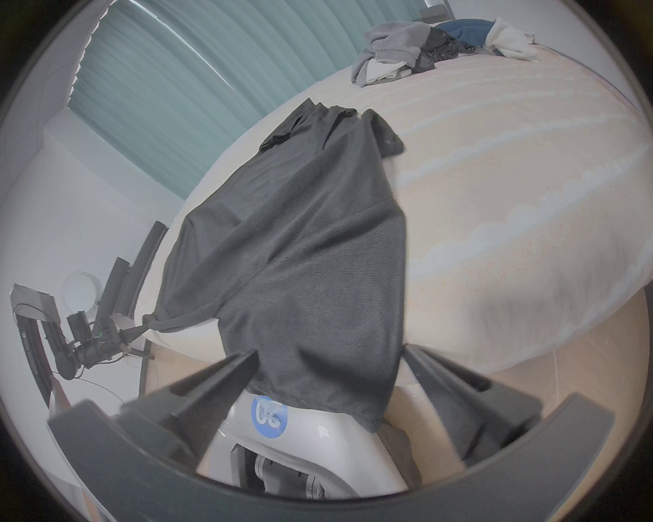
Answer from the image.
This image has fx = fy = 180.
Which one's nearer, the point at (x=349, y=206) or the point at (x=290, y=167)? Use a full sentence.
Checking the point at (x=349, y=206) against the point at (x=290, y=167), the one with less depth is the point at (x=349, y=206).
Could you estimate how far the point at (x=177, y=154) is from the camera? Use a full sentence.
The range from the camera to the point at (x=177, y=154) is 147.0 centimetres.
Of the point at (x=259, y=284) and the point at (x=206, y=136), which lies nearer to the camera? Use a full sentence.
Between the point at (x=259, y=284) and the point at (x=206, y=136), the one more in the foreground is the point at (x=259, y=284).
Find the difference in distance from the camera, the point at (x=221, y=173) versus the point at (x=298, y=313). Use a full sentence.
Relative to the point at (x=298, y=313), the point at (x=221, y=173) is further back by 50.7 centimetres.
